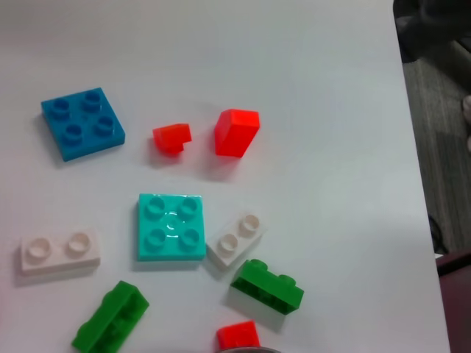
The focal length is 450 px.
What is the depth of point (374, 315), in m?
0.232
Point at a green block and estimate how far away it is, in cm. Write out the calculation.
Pixel: (104, 334)
Edges: (96, 310), (128, 335)
Size in the image = √((128 − 96)² + (335 − 310)²) = 41 px
Real size ≈ 1.7 cm
Distance = focal length × real size / size in the image = 450 × 1.7 / 41 = 18.7 cm
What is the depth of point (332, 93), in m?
0.296
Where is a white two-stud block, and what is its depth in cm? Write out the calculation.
Pixel: (46, 254)
Edges: (57, 238), (62, 270)
Size in the image = √((62 − 57)² + (270 − 238)²) = 32 px
Real size ≈ 1.4 cm
Distance = focal length × real size / size in the image = 450 × 1.4 / 32 = 19.7 cm
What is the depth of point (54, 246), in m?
0.193
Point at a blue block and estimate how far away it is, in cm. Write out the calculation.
Pixel: (84, 124)
Edges: (51, 132), (113, 113)
Size in the image = √((113 − 51)² + (132 − 113)²) = 65 px
Real size ≈ 3.2 cm
Distance = focal length × real size / size in the image = 450 × 3.2 / 65 = 22.2 cm
